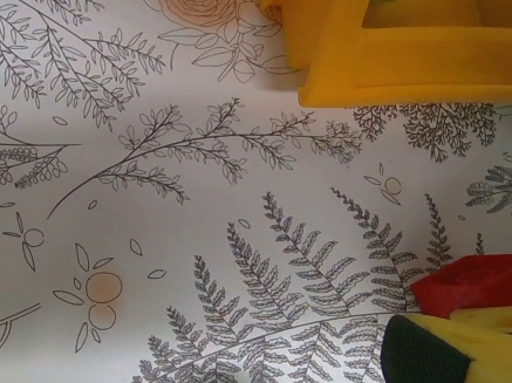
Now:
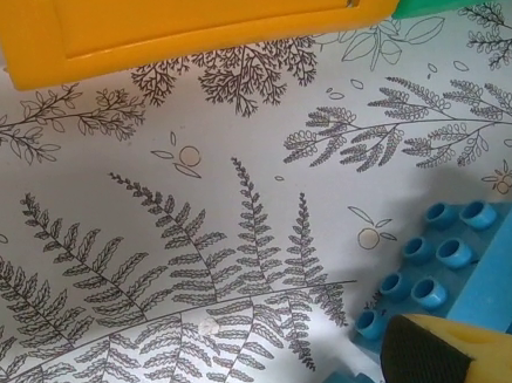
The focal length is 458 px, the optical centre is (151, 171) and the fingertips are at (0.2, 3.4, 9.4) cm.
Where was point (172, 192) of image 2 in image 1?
[378, 212]
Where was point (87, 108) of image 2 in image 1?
[318, 132]
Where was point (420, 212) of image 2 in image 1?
out of view
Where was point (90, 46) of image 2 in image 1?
[368, 82]
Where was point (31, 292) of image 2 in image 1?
[263, 272]
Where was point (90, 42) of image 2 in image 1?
[369, 79]
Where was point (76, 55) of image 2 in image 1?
[359, 87]
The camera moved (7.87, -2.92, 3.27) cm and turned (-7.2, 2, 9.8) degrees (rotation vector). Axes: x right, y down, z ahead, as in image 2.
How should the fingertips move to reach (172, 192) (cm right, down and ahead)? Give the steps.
In image 1: (378, 212)
Lens distortion: small
Corrected for the turn = (378, 212) rotated by (7.2, -2, -9.8) degrees = (358, 117)
Parallax in x = 358 − 172 = 186 px
Pixels from centre = 358 − 151 = 207 px
Depth = (focal length × move right − pixels from centre × move ahead) / parallax = (458 × 7.87 − 207 × 3.27) / 186 = (3604.46 − 676.89) / 186 = 2927.57 / 186 = 15.7 cm
Right of the camera = (x − centre x) × depth / focal length = (172 − 151) × 15.7 / 458 = 0.7 cm
Down from the camera = (y − centre y) × depth / focal length = (192 − 171) × 15.7 / 458 = 0.7 cm
Offset = (right, down, depth) − fingertips = (0.7, 0.7, 15.7) − (0.2, 3.4, 9.4) = (0.5, -2.7, 6.3) cm
If I closed now, would that point be between the fingertips? no
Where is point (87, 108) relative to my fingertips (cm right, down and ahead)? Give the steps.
In image 1: (318, 132)
Lens distortion: small
Corrected for the turn = (318, 132) rotated by (7.2, -2, -9.8) degrees = (290, 47)
Parallax in x = 290 − 87 = 203 px
Pixels from centre = 290 − 151 = 139 px
Depth = (focal length × move right − pixels from centre × move ahead) / parallax = (458 × 7.87 − 139 × 3.27) / 203 = (3604.46 − 454.53) / 203 = 3149.93 / 203 = 15.5 cm
Right of the camera = (x − centre x) × depth / focal length = (87 − 151) × 15.5 / 458 = -2.2 cm
Down from the camera = (y − centre y) × depth / focal length = (108 − 171) × 15.5 / 458 = -2.1 cm
Offset = (right, down, depth) − fingertips = (-2.2, -2.1, 15.5) − (0.2, 3.4, 9.4) = (-2.4, -5.5, 6.1) cm
If I closed now, would that point be between the fingertips? no
